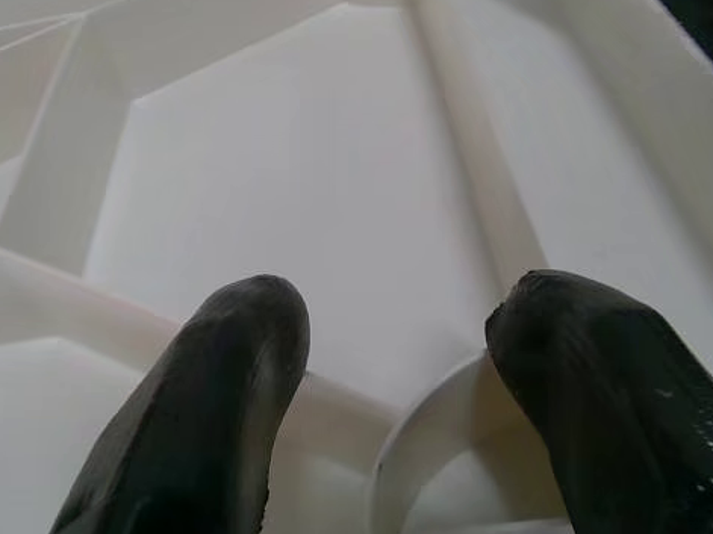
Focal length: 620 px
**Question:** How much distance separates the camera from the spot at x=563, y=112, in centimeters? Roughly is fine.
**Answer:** 17

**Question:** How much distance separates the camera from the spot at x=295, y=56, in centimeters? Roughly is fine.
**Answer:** 21

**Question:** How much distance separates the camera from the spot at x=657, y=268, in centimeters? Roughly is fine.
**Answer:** 14

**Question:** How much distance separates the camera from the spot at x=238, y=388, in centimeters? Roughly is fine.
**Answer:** 7

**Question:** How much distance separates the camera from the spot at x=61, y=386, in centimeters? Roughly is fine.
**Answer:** 14

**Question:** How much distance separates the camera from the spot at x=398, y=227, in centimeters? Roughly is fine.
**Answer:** 16

